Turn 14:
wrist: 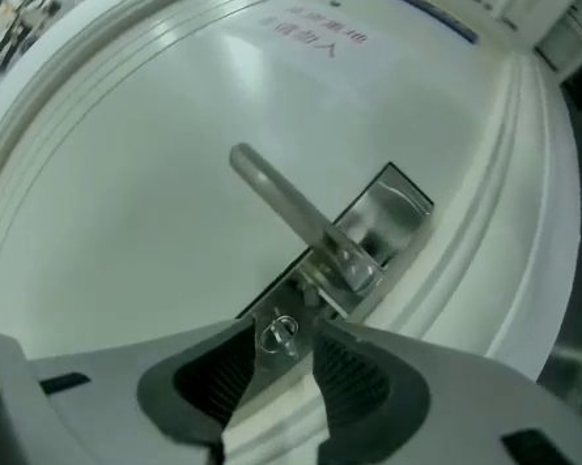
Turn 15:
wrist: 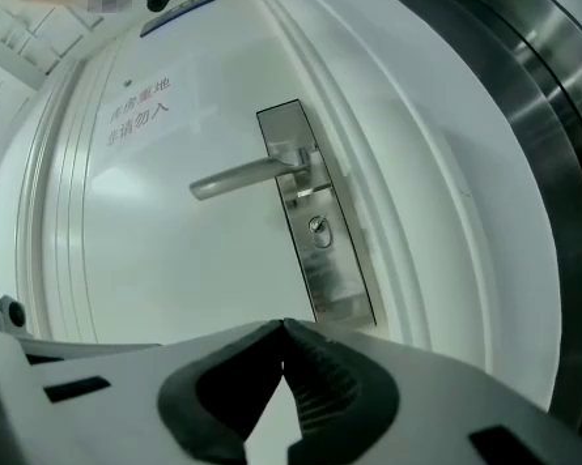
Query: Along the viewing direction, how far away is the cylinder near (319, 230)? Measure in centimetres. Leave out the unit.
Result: 23.5
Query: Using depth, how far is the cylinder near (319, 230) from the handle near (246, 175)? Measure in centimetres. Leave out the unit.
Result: 10.6
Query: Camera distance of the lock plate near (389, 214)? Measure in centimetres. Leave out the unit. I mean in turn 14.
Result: 18.8
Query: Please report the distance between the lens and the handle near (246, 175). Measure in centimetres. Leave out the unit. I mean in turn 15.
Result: 19.5
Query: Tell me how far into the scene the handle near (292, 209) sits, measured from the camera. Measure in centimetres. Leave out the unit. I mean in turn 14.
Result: 12.6
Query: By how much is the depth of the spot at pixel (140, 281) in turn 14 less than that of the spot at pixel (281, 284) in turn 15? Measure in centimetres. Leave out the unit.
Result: 6.4
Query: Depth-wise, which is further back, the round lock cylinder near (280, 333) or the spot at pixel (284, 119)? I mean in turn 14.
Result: spot at pixel (284, 119)
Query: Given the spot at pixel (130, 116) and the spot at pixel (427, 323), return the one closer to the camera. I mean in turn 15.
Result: spot at pixel (427, 323)
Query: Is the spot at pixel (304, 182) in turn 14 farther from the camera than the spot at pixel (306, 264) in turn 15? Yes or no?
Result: No.
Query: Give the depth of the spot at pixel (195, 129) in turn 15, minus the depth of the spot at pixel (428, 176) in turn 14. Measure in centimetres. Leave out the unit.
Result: 9.0
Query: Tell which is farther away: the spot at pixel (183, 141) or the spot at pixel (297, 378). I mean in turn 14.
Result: spot at pixel (183, 141)
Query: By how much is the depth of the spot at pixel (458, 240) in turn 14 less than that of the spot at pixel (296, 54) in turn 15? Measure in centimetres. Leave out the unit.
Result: 9.7
